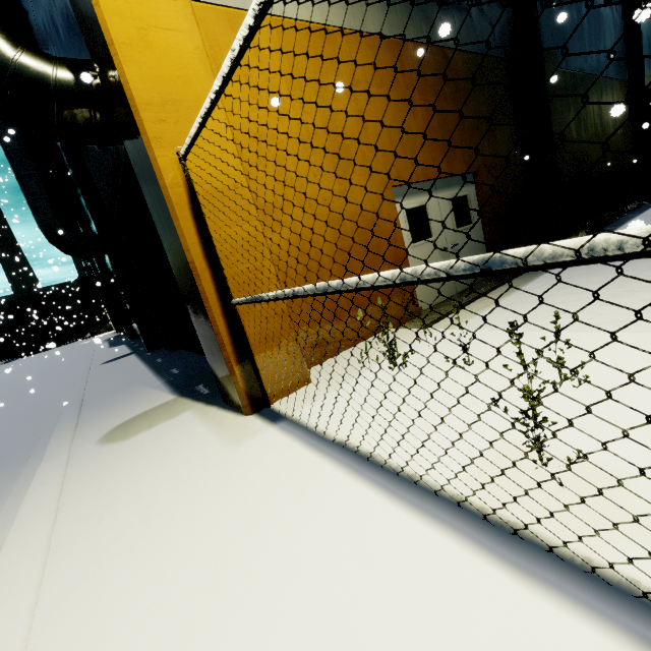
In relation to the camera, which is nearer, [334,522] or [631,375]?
[631,375]

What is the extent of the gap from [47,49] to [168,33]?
31.8 feet

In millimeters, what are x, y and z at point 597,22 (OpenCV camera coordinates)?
(9848, -10953, 11781)

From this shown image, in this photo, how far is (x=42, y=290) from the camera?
6281 centimetres

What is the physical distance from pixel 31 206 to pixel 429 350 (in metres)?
14.5

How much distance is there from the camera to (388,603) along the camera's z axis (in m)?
1.49

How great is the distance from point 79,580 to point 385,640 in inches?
82.7

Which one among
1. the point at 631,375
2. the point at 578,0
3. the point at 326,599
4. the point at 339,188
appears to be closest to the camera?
the point at 578,0

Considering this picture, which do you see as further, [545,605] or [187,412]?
[187,412]

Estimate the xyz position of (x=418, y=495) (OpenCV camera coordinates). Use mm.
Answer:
(581, 1063, 2031)

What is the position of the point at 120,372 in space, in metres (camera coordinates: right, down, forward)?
(-6.08, 1.40, 9.66)

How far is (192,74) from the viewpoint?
352cm

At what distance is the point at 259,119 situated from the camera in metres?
4.49

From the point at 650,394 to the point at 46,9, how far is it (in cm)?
1256

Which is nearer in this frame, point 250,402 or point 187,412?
point 250,402

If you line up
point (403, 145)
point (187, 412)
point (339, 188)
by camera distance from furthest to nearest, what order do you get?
point (403, 145) → point (339, 188) → point (187, 412)

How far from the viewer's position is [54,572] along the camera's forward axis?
2.30 m

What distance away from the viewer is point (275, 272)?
13.5 ft

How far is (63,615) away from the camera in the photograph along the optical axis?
1937 mm

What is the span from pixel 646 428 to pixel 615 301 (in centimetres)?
338

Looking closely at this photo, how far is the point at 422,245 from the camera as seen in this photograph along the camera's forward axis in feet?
21.9

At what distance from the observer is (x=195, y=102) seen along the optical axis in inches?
140

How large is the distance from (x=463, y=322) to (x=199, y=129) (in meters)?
4.64
